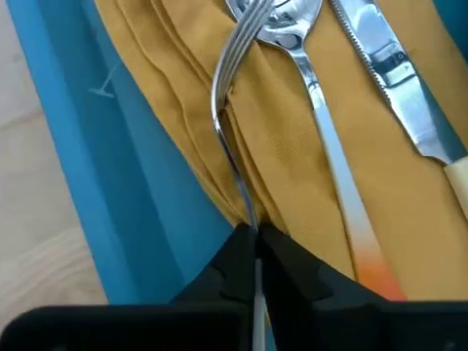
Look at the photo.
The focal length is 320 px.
- how far do I still have to push forward to be even with the fork at <218, 91>
(Unit: metres) Just the number.
= 0.015
- Do you know how far the fingertips are from the yellow-orange napkin at <200, 88>? (Unit: metres) Just the number.
= 0.054
- How far is the knife at <415, 107> from where the fingertips are? (Unit: metres) Just the number.
= 0.074
- Lateral shift needed to align the end effector with the spoon at <328, 146>? (Unit: metres) Just the number. Count left as positive.
= -0.026
